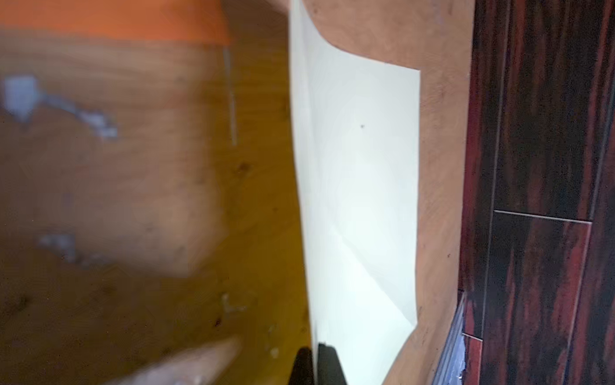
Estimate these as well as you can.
From where the camera stands, is the point at [150, 214] or the point at [539, 163] closer? Tell me briefly. -> Pretty sure it's the point at [150, 214].
distance camera the point at [285, 327]
Tell me briefly. -> I'd estimate 10.6 centimetres.
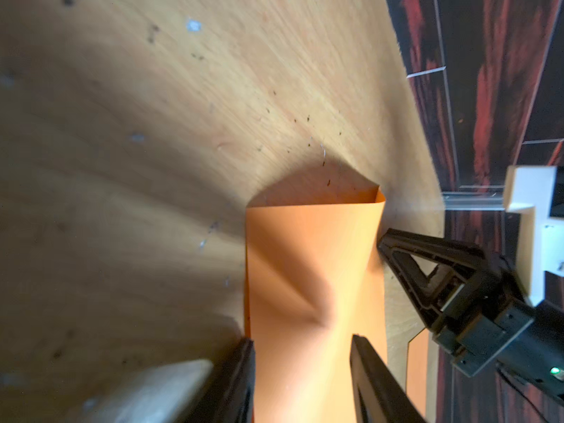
From where the camera stands, is the point at [254, 378] or the point at [290, 400] closer? Tell me briefly. -> Pretty sure it's the point at [254, 378].
distance camera the point at [304, 128]
Tell me briefly. -> I'd estimate 13.0 centimetres.
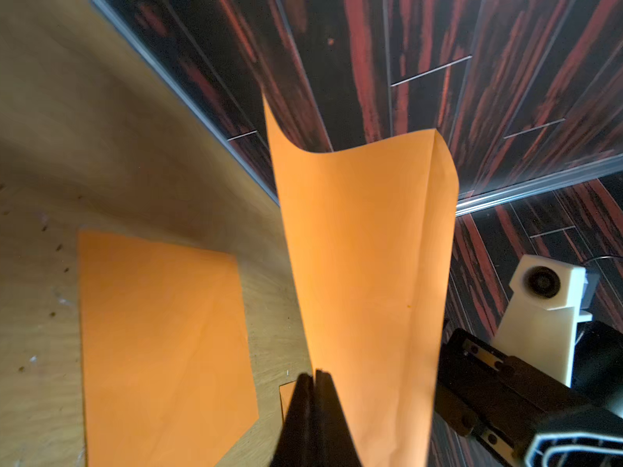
From where the camera stands, is the point at [132, 257] or the point at [168, 69] closer? Tell me briefly. -> Pretty sure it's the point at [132, 257].
distance camera the point at [478, 278]
Tell me briefly. -> I'd estimate 73.9 centimetres.
